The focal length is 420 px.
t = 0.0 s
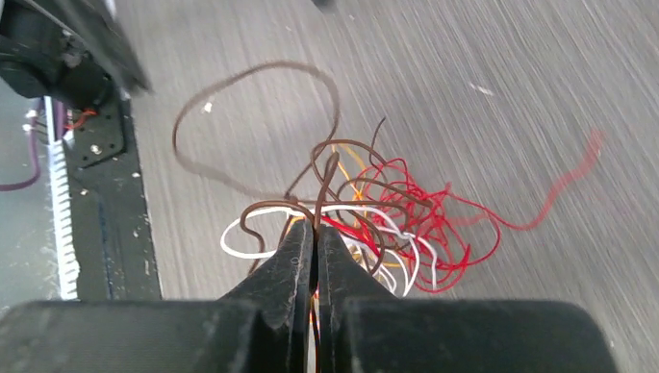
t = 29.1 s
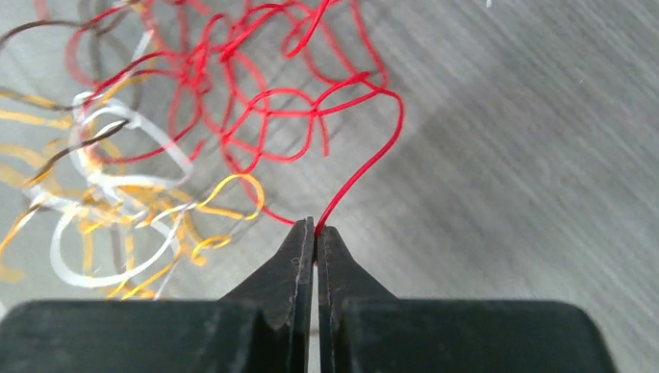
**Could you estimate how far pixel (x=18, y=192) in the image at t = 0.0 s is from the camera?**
It's roughly 523 mm from the lens.

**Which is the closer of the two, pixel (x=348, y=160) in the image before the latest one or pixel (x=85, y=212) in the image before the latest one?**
Pixel (x=348, y=160) in the image before the latest one, it seems.

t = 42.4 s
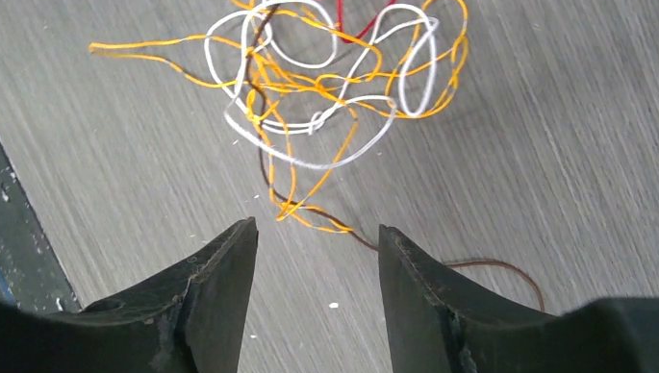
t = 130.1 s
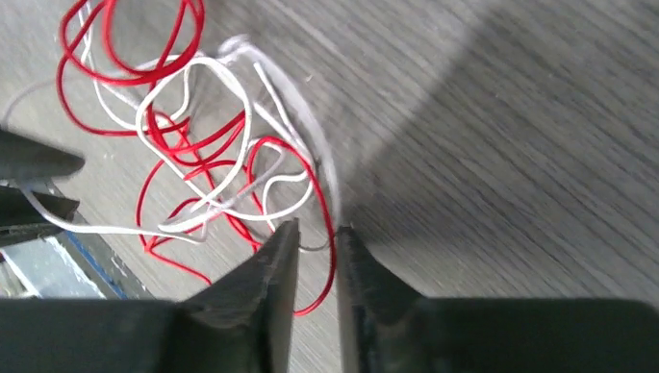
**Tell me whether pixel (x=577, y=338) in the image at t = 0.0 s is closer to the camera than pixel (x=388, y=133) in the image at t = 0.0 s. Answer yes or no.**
yes

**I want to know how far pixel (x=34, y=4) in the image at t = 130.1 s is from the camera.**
Its depth is about 215 mm.

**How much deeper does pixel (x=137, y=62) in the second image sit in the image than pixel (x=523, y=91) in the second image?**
Around 60 mm, I think.

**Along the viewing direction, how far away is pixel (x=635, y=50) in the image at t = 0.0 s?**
I'd estimate 363 mm.

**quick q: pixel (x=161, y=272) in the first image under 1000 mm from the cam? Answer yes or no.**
yes

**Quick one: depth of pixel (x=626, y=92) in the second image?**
Approximately 153 mm.

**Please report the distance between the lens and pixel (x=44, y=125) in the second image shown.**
Pixel (x=44, y=125) in the second image shown sits about 257 mm away.

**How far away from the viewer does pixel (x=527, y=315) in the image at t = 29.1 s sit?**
It's roughly 34 mm from the lens.

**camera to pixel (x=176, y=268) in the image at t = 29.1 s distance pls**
It's about 241 mm away.

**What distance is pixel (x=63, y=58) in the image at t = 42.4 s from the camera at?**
About 268 mm from the camera.

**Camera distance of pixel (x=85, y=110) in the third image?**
Maybe 271 mm.

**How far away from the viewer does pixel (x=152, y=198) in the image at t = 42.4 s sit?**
Depth: 272 mm.

